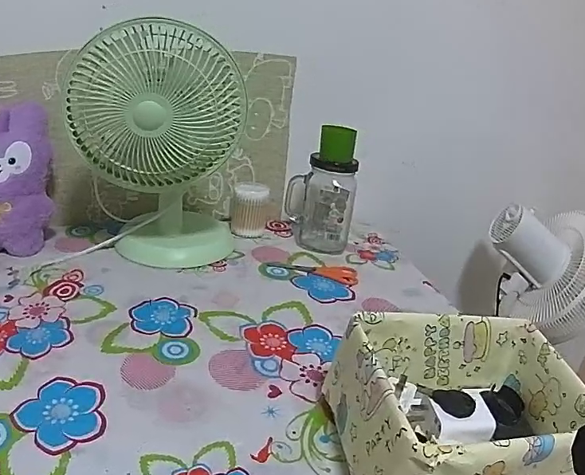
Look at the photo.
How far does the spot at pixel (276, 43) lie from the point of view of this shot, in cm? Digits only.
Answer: 74.2
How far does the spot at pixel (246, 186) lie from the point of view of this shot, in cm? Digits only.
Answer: 76.6
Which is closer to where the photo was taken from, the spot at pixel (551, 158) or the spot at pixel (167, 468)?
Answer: spot at pixel (167, 468)
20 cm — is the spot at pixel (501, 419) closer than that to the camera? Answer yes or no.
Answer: no
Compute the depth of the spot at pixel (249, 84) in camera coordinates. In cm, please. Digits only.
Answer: 75.8
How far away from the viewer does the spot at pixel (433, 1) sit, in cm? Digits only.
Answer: 79.0
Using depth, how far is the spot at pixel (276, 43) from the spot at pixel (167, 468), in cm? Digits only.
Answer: 63.9
